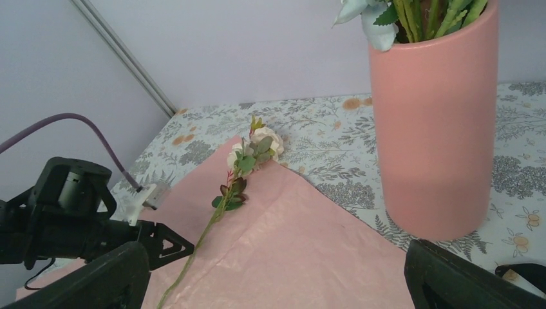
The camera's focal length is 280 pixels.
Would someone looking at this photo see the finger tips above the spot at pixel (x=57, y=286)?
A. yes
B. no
A

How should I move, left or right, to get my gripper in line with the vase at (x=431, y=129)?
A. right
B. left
A

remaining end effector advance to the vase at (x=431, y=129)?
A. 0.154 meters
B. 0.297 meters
A

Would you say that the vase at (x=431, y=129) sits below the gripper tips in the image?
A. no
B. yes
A

